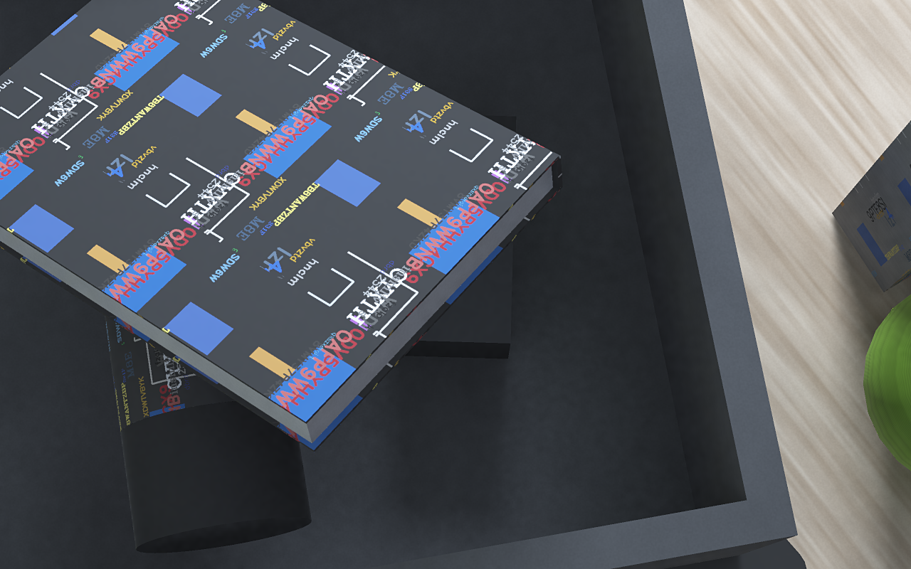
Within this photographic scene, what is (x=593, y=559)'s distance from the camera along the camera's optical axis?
0.564m

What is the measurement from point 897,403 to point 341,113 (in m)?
0.225

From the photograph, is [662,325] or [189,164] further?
[662,325]

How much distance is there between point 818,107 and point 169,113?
27.4 centimetres

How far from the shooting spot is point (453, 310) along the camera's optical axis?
2.173 ft

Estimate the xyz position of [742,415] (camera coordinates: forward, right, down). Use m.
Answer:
(0.573, 0.092, 0.042)

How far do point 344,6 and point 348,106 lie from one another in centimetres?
15.5

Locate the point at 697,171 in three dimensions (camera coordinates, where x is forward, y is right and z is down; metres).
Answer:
(0.589, 0.079, -0.037)

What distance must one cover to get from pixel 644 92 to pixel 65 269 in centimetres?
21.1

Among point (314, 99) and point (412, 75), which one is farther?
point (412, 75)

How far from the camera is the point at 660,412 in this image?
0.691 meters

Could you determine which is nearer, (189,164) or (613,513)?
(189,164)

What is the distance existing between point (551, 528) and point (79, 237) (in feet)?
0.741

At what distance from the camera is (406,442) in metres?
0.689

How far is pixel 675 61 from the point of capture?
0.597 metres

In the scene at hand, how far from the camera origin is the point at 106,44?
1.990 ft

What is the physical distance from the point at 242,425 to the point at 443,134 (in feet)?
0.388

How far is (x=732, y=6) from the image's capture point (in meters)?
0.727

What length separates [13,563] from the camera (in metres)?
0.680

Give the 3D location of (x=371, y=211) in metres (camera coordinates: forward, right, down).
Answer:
(0.551, -0.026, -0.022)

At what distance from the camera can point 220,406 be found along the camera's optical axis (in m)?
0.593
